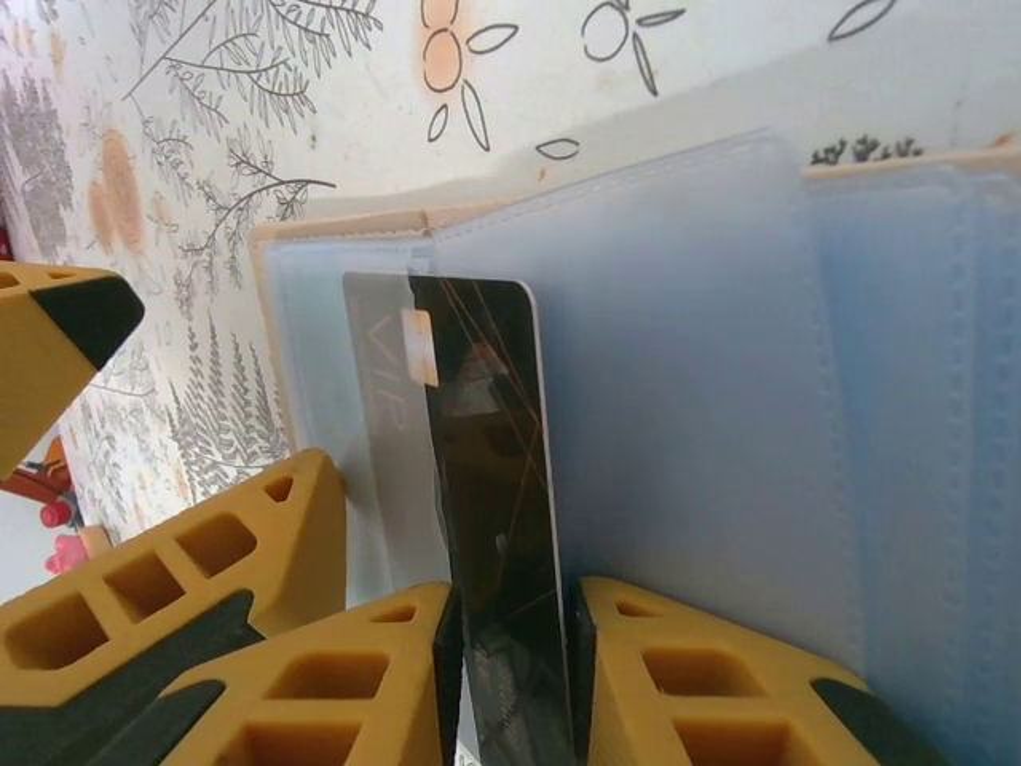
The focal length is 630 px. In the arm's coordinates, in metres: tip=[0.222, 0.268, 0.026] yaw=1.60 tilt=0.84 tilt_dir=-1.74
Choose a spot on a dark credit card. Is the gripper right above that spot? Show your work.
Dark credit card: pixel (495, 479)
Where the gripper would land: (516, 610)
Gap right in the image ≈ -0.002 m
Gap up in the image ≈ 0.022 m
Image right, in the arm's axes = (cos(yaw), sin(yaw)) = (cos(1.60), sin(1.60)) = (-0.029, 1.000)
Image up, in the arm's axes = (-sin(yaw), cos(yaw)) = (-1.000, -0.029)
Move = gap right × image right + gap up × image up = -0.002 × (-0.029, 1.000) + 0.022 × (-1.000, -0.029) = (-0.022, -0.003) m
New position = tip + move = (0.222, 0.268) + (-0.022, -0.003) = (0.200, 0.265) m
Length of the move = √((-0.022)² + (-0.003)²) = 0.022 m
Lined up (within 0.02 m)? 0.022 ≥ 0.02, so no
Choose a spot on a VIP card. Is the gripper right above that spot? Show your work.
VIP card: pixel (380, 415)
Where the gripper would land: (516, 610)
Gap right in the image ≈ -0.041 m
Gap up in the image ≈ 0.019 m
Image right, in the arm's axes = (cos(yaw), sin(yaw)) = (cos(1.60), sin(1.60)) = (-0.029, 1.000)
Image up, in the arm's axes = (-sin(yaw), cos(yaw)) = (-1.000, -0.029)
Move = gap right × image right + gap up × image up = -0.041 × (-0.029, 1.000) + 0.019 × (-1.000, -0.029) = (-0.018, -0.042) m
New position = tip + move = (0.222, 0.268) + (-0.018, -0.042) = (0.204, 0.226) m
Length of the move = √((-0.018)² + (-0.042)²) = 0.046 m
Lined up (within 0.02 m)? 0.046 ≥ 0.02, so no
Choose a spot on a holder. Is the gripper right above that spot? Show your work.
Holder: pixel (702, 367)
Where the gripper would land: (516, 610)
Gap right in the image ≈ 0.019 m
Gap up in the image ≈ 0.039 m
Image right, in the arm's axes = (cos(yaw), sin(yaw)) = (cos(1.60), sin(1.60)) = (-0.029, 1.000)
Image up, in the arm's axes = (-sin(yaw), cos(yaw)) = (-1.000, -0.029)
Move = gap right × image right + gap up × image up = 0.019 × (-0.029, 1.000) + 0.039 × (-1.000, -0.029) = (-0.040, 0.018) m
New position = tip + move = (0.222, 0.268) + (-0.040, 0.018) = (0.182, 0.286) m
Length of the move = √((-0.040)² + 0.018²) = 0.044 m
Lined up (within 0.02 m)? 0.044 ≥ 0.02, so no
